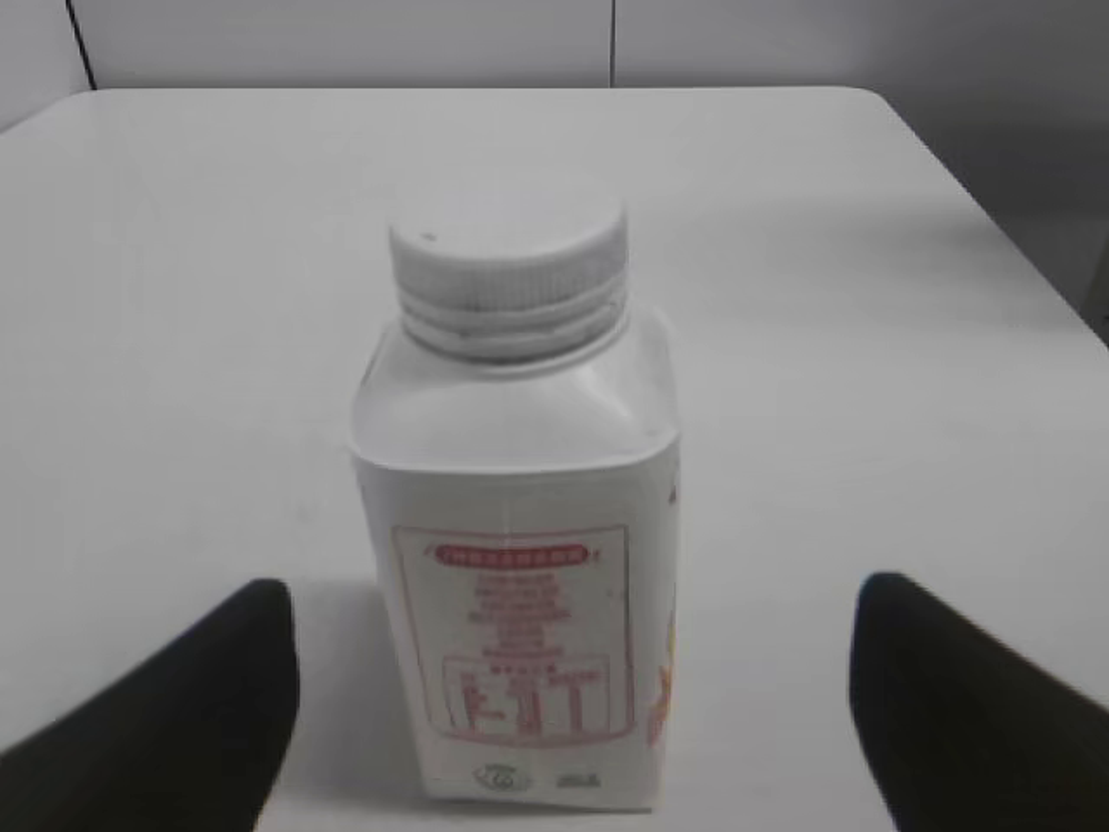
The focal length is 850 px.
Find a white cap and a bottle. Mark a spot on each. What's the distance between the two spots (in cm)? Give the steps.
White cap: at (510, 259), depth: about 12.9 cm
Bottle: at (513, 434), depth: about 13.5 cm
Gap in the image plane: about 2.7 cm
Depth gap = 13.5 - 12.9 = 0.6 cm
Total distance = sqrt(gap in the image plane^2 + depth gap^2) = sqrt(2.7^2 + 0.6^2) = 2.8 cm
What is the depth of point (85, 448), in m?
0.298
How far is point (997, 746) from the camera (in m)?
0.084
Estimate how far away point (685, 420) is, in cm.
30.5
